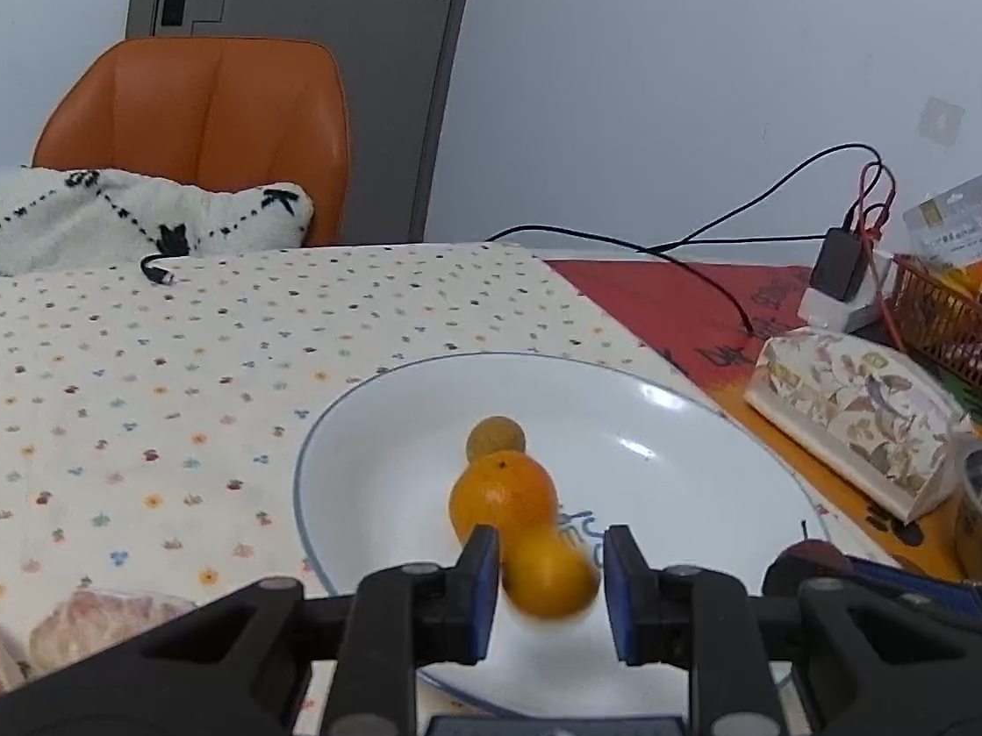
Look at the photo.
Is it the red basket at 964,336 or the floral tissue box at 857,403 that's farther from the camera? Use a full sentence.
Measured from the camera, the farther of the red basket at 964,336 and the floral tissue box at 857,403 is the red basket.
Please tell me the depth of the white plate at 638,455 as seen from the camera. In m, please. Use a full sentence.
Seen from the camera, the white plate at 638,455 lies at a depth of 0.305 m.
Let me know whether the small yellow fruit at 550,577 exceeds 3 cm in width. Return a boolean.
False
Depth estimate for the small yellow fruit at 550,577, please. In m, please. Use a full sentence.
In this image, the depth of the small yellow fruit at 550,577 is roughly 0.132 m.
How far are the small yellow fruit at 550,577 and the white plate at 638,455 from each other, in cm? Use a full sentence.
The small yellow fruit at 550,577 and the white plate at 638,455 sit about 17.8 cm from each other.
